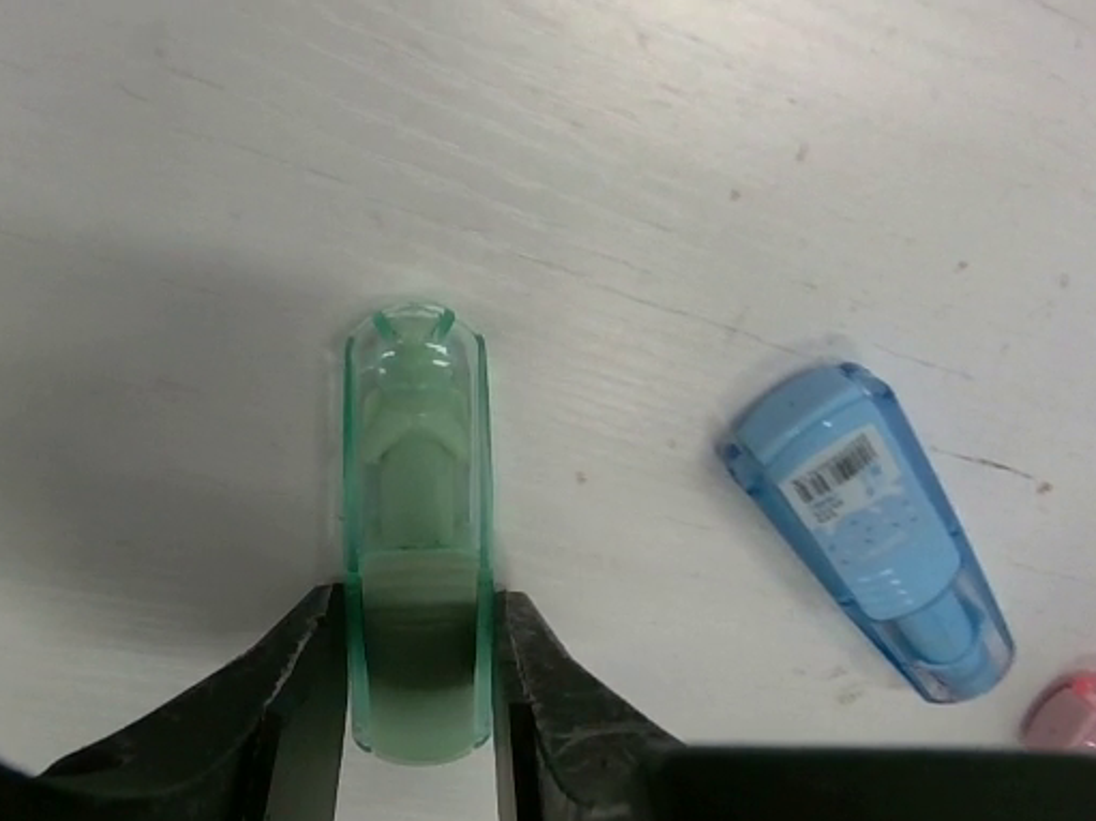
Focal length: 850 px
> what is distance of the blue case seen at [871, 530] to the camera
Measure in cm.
13.9cm
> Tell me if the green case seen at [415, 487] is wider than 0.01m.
yes
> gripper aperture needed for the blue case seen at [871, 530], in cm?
2.5cm
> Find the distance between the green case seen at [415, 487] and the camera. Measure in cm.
13.0cm
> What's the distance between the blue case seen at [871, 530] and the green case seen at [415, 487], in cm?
7.6cm
